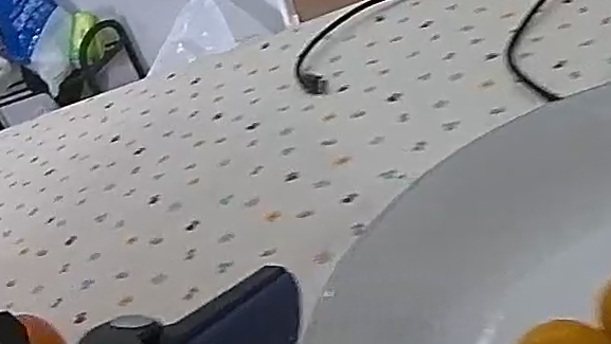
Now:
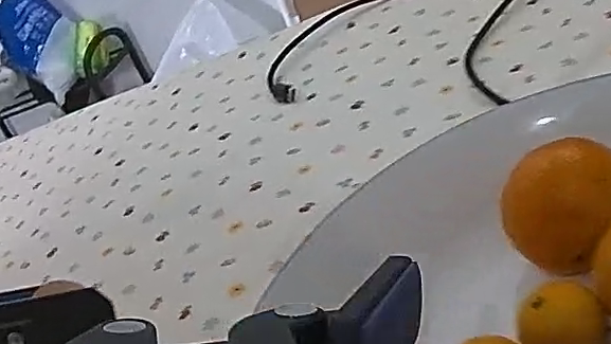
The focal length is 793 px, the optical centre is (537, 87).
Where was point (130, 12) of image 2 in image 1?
[127, 5]
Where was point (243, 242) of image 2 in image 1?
[282, 232]
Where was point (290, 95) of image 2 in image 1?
[320, 86]
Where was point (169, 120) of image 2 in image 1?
[190, 109]
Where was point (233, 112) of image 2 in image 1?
[259, 103]
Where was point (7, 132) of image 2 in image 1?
[0, 122]
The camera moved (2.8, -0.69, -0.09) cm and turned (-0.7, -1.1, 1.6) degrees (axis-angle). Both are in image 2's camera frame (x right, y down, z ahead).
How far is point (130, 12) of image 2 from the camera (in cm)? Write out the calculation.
In image 1: (127, 5)
Lens distortion: too large to triangulate
Estimated depth ~ 184.5 cm
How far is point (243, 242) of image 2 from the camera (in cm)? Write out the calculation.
In image 1: (282, 232)
Lens distortion: too large to triangulate
Estimated depth ~ 32.7 cm
